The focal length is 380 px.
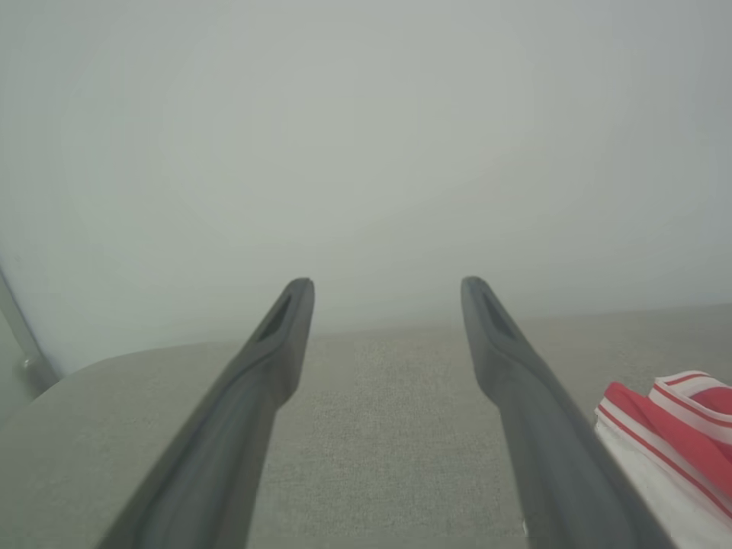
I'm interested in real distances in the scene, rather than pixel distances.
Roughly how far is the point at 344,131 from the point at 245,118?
0.483 feet

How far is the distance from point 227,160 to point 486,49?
422mm

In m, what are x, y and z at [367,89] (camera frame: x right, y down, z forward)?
(0.002, -0.273, 0.543)

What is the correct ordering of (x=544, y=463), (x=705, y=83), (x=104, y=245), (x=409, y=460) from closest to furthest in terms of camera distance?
1. (x=544, y=463)
2. (x=409, y=460)
3. (x=705, y=83)
4. (x=104, y=245)

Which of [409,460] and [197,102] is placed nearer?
[409,460]

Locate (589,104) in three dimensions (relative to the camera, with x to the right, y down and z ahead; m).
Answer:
(0.341, -0.260, 0.528)

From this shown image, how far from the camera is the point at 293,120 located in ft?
1.86

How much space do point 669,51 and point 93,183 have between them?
2.995 feet

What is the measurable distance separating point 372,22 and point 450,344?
0.45 metres

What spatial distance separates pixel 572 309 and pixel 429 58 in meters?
0.50

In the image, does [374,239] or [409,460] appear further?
[374,239]

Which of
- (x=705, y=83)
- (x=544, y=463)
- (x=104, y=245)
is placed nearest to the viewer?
(x=544, y=463)

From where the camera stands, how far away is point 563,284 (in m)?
0.64

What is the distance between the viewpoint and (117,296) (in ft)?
2.29

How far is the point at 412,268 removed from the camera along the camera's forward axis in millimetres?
645

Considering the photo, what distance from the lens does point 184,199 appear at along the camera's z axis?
621 millimetres

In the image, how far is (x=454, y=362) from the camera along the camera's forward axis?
0.39 metres

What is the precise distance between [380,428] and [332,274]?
0.37 metres

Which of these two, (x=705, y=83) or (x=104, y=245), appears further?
(x=104, y=245)

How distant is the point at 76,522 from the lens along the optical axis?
275mm

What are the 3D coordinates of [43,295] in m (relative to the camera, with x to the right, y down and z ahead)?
(-0.578, 0.037, 0.705)

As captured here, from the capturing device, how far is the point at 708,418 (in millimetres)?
223

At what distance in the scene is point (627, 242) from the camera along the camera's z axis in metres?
0.61
